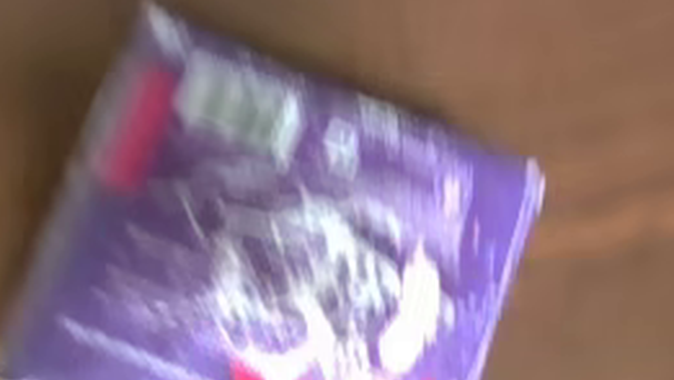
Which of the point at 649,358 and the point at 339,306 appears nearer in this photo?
the point at 339,306

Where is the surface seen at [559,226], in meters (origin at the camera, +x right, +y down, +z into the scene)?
(0.077, 0.014, 0.316)

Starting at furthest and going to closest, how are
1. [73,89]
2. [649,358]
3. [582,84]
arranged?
1. [582,84]
2. [649,358]
3. [73,89]

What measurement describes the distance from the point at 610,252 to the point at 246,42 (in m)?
0.15

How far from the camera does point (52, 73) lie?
11.29 inches

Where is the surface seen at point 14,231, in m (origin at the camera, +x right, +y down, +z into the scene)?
(-0.108, 0.013, 0.268)

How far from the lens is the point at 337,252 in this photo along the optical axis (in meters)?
0.23

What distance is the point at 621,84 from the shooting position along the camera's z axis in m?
0.34

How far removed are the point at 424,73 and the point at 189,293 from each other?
14.2 cm

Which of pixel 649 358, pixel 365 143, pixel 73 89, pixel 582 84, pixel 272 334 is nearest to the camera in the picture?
pixel 272 334

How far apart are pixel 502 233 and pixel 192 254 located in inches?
3.53

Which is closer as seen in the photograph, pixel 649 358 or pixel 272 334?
pixel 272 334

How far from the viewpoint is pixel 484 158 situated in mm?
256

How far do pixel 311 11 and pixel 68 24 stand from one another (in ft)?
0.29

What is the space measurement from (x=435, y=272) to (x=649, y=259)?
119 millimetres

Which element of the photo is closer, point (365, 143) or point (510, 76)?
point (365, 143)

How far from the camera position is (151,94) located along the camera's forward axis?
236 millimetres

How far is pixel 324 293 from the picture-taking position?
0.22 m

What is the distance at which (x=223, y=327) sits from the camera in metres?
0.22

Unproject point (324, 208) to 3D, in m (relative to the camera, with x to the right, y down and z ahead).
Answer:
(-0.004, 0.005, 0.233)

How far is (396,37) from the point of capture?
322 millimetres

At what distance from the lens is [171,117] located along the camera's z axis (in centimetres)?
23.4

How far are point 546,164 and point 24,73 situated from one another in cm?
18.8
